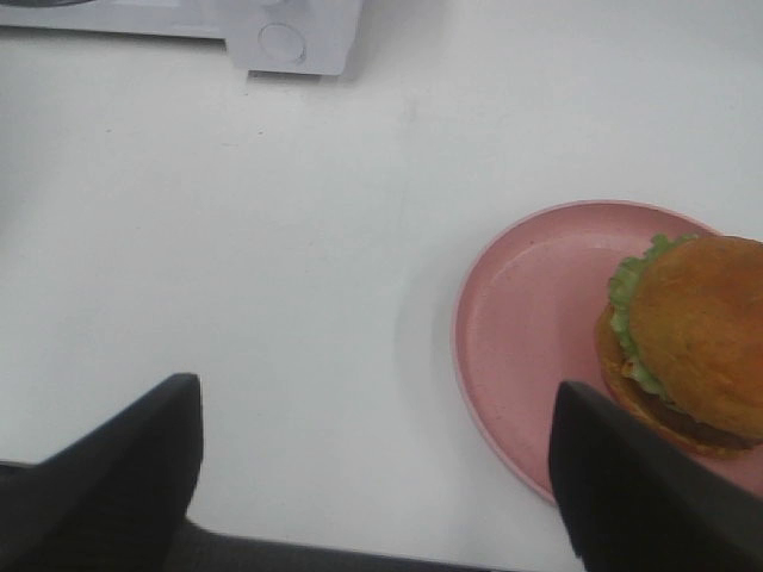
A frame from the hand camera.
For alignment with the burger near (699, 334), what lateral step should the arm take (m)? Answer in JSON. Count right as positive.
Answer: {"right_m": 0.159}
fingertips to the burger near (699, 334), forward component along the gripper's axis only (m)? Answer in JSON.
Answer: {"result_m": 0.160}
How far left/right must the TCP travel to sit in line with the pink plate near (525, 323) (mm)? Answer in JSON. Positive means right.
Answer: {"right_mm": 97}
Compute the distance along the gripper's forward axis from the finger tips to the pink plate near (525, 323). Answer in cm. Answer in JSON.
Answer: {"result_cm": 23.9}
